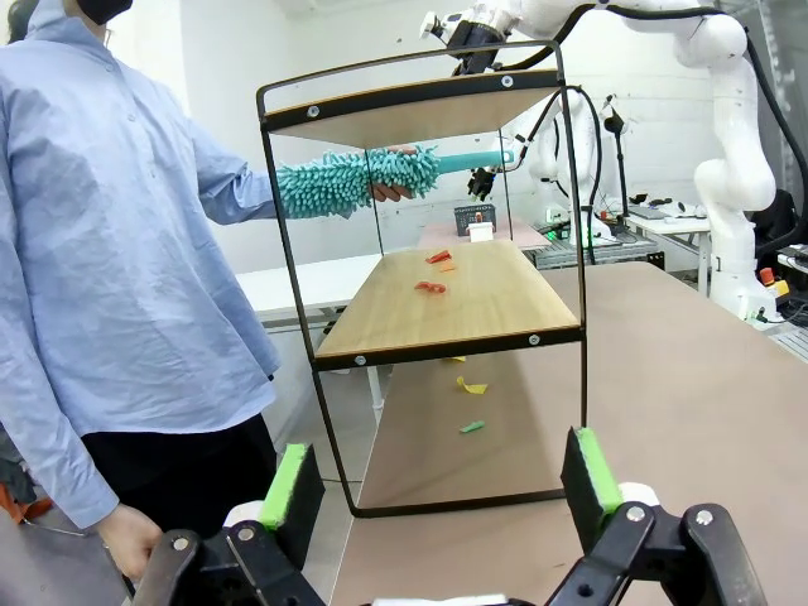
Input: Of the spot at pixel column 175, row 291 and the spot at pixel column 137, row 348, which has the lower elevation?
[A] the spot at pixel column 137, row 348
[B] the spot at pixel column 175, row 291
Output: [A]
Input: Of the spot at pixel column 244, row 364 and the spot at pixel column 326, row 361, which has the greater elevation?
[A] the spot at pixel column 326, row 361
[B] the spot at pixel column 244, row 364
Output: [A]
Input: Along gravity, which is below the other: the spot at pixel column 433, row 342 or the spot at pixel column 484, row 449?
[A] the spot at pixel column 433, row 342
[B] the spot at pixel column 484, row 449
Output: [B]
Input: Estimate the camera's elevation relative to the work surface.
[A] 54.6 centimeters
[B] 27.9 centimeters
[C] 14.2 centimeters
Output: [B]
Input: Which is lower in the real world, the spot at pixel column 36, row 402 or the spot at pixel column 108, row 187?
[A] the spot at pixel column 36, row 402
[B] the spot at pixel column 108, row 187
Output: [A]
